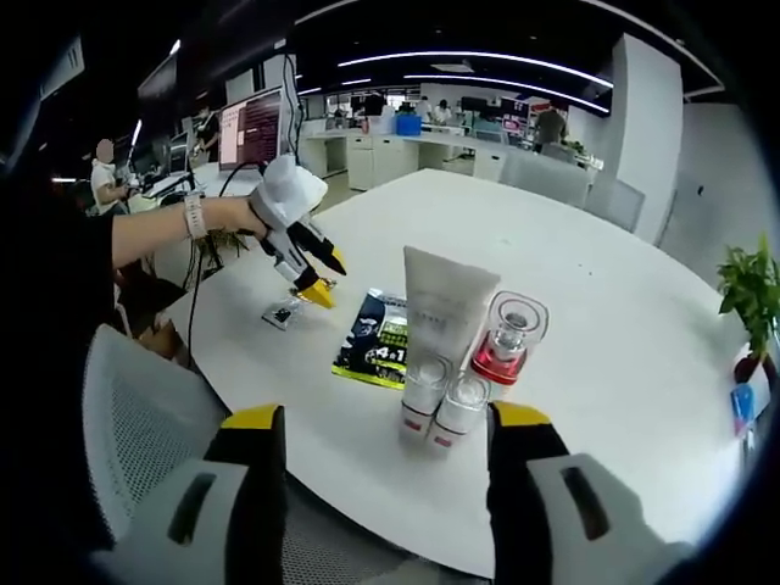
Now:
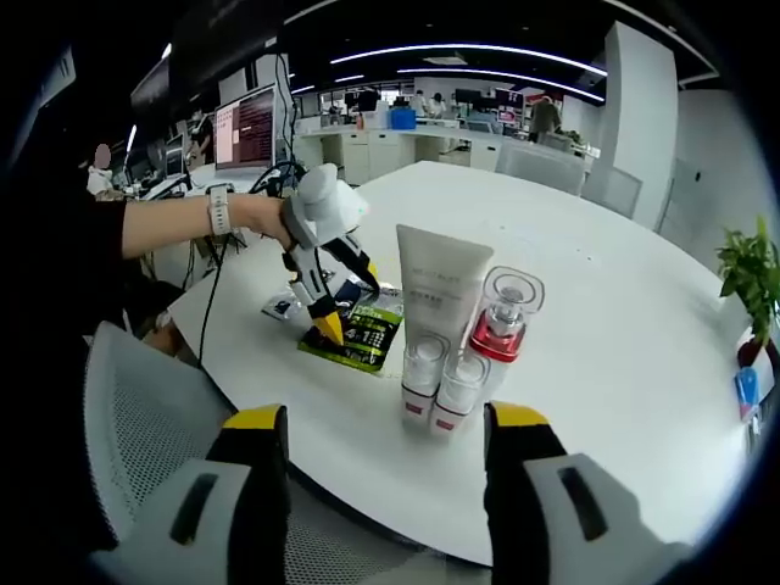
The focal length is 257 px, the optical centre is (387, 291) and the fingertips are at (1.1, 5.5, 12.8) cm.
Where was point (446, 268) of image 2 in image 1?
[452, 292]
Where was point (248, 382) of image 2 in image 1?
[246, 388]
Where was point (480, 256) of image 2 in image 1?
[487, 281]
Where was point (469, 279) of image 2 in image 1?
[474, 303]
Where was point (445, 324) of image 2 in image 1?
[448, 346]
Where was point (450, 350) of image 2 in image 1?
[451, 372]
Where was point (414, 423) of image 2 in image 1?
[412, 438]
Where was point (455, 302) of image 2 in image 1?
[458, 325]
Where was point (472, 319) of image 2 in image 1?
[474, 342]
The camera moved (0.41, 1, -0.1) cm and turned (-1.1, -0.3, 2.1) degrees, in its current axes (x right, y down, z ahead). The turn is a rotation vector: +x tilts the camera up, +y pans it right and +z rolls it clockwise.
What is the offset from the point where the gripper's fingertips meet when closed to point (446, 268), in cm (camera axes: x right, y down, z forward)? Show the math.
In image 1: (452, 292)
Lens distortion: small
Without the rotation = (452, 292) rotated by (1.1, 0.3, -2.1) degrees = (453, 285)
Shift in y = 285 - 268 = 17 px
Pixels from centre = 285 - 291 = -6 px
Depth = (focal length × move down - pixels from centre × move ahead) / shift = (257 × 1 - (-6) × (-0.1)) / 17 = (257 - 0.6) / 17 = 256.4 / 17 = 15.1 cm
Right of the camera = (x - centre x) × depth / focal length = (446 - 387) × 15.1 / 257 = 3.5 cm
Down from the camera = (y - centre y) × depth / focal length = (268 - 291) × 15.1 / 257 = -1.4 cm
From the fingertips = (right, down, depth) - fingertips = (3.5, -1.4, 15.1) - (1.1, 5.5, 12.8) = (2.4, -6.9, 2.3) cm
If I closed now, would that point be between the fingertips? no
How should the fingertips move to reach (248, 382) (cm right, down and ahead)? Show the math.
In image 1: (246, 388)
Lens distortion: too large to triangulate
Depth ≈ 27.2 cm
Right of the camera ≈ -17.4 cm
Down from the camera ≈ 11.2 cm
From the fingertips = (right, down, depth) - fingertips = (-17.4, 11.2, 27.2) - (1.1, 5.5, 12.8) = (-18.5, 5.7, 14.4) cm
If I closed now, would that point be between the fingertips? no
